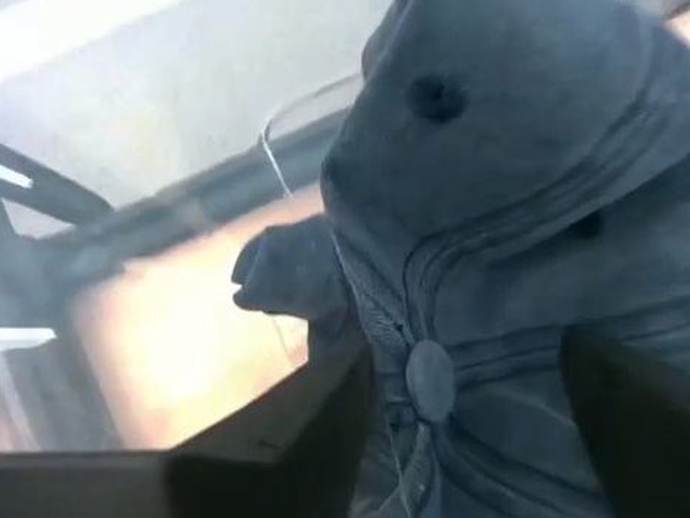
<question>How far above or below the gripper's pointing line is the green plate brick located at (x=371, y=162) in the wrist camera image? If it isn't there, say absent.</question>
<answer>absent</answer>
